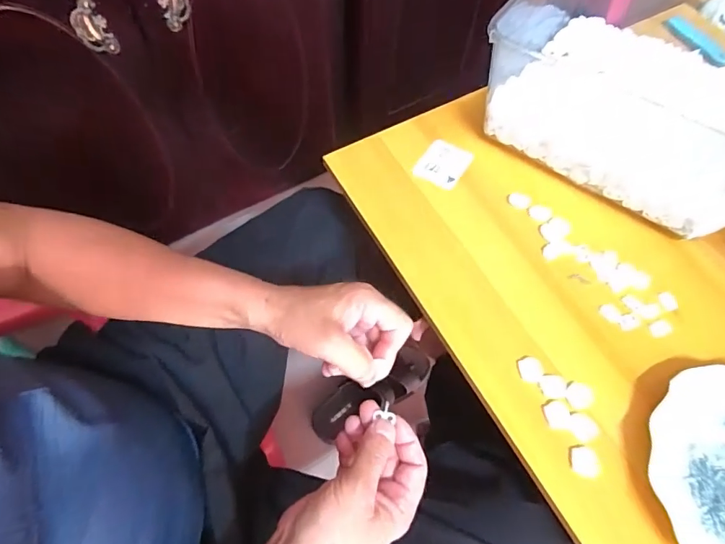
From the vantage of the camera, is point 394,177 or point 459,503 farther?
point 394,177

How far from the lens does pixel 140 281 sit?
1.182ft

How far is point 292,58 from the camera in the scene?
3.121 ft

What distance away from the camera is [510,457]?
1.494ft

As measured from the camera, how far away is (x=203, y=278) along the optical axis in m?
0.367

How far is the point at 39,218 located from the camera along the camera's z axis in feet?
1.166

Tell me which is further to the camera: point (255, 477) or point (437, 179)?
point (437, 179)

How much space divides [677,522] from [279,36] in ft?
3.163

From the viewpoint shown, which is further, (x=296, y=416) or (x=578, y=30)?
(x=296, y=416)

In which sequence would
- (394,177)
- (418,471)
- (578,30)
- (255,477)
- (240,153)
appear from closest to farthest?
(418,471) < (255,477) < (394,177) < (578,30) < (240,153)

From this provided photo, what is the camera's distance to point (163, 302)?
14.54 inches

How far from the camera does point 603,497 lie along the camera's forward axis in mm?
365

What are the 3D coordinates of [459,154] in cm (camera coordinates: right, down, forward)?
(11.4, -13.9, 52.8)

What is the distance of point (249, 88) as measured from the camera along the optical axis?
3.266 feet

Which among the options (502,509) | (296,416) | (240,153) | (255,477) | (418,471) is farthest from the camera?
(240,153)

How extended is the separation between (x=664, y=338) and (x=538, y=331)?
116 millimetres

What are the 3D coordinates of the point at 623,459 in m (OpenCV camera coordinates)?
(0.218, 0.156, 0.378)

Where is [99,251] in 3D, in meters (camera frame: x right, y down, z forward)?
(-0.213, -0.017, 0.352)

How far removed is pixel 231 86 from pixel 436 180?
0.679 meters

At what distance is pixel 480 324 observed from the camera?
0.444 meters

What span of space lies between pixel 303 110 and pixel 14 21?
606 millimetres

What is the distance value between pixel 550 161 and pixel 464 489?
357mm

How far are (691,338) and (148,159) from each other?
0.742 metres
